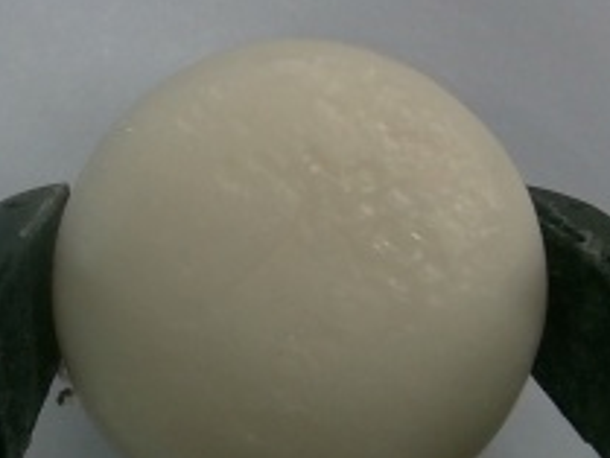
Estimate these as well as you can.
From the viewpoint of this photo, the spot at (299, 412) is 75 mm away.
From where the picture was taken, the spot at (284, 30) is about 132 mm away.
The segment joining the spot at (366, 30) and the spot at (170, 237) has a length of 80 mm.
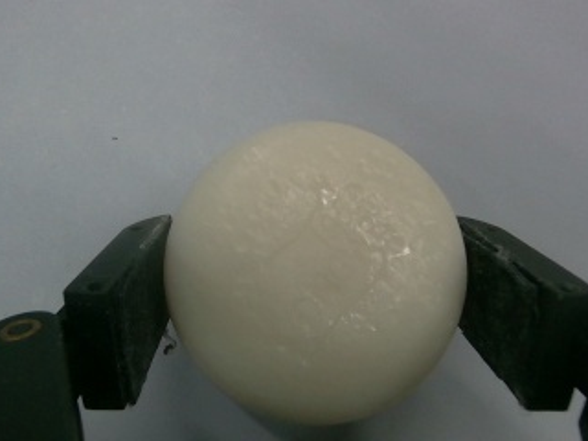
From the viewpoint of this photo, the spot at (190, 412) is 105 mm away.
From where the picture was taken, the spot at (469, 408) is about 109 mm away.
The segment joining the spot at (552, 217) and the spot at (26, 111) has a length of 156 mm.
